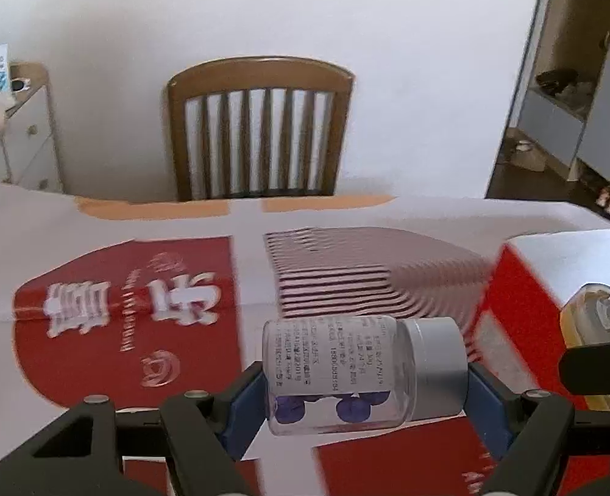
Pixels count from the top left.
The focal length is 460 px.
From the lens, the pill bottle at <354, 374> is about 13.4 centimetres away.
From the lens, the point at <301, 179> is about 123.4 centimetres away.
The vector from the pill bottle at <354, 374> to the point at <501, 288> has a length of 23.4 centimetres.
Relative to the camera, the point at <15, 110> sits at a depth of 76.1 centimetres.
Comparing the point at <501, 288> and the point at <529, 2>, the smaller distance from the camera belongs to the point at <501, 288>.
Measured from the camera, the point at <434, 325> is 14.4 centimetres away.
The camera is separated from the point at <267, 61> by 101.6 centimetres.
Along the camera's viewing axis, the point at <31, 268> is 41.3 centimetres out.
